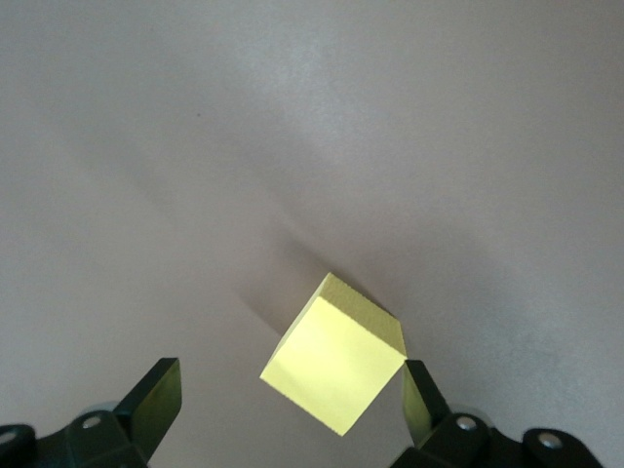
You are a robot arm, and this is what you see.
1. Estimate the depth separation of the point at <261, 77> relative to the yellow block at <336, 366>. I need it in cm. Digits only.
4.2
2. Is the point at <136, 269> in excess of 20 centimetres from the lens?
yes
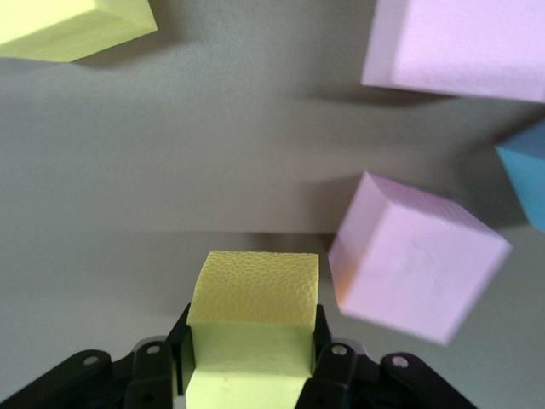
3. Estimate the depth separation of the point at <149, 164> relative to the yellow block at <253, 290>. I need it in cm. Digits only.
7.0
4. Is the point at <78, 87> in excess of 30 centimetres from the lens?
no
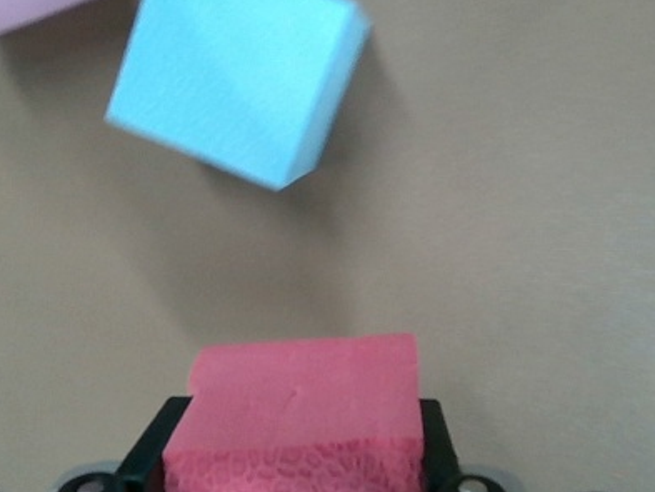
5. Estimate the depth separation of the point at <227, 172> relative to the red block at <305, 387>. I need it in cm. Digits only.
10.6
6. Is the point at <299, 217> in excess of 20 centimetres from the lens?
yes
